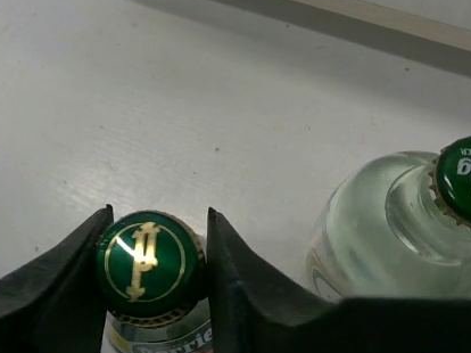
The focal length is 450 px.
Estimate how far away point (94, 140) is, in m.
0.330
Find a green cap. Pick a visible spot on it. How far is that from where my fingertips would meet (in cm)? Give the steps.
Where the fingertips would meet: pixel (159, 222), depth ≈ 14.9 cm
Green cap: pixel (149, 252), depth ≈ 11.2 cm
Forward = object depth - fingertip depth = 11.2 - 14.9 = -3.7 cm
Right of the fingertips ≈ -0.1 cm
Down from the fingertips ≈ 0.3 cm
Straight-line distance = √(forward² + right² + down²) = √((-3.7)² + (-0.1)² + 0.3²) = 3.7 cm
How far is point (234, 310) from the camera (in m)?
0.069
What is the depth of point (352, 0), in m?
0.267
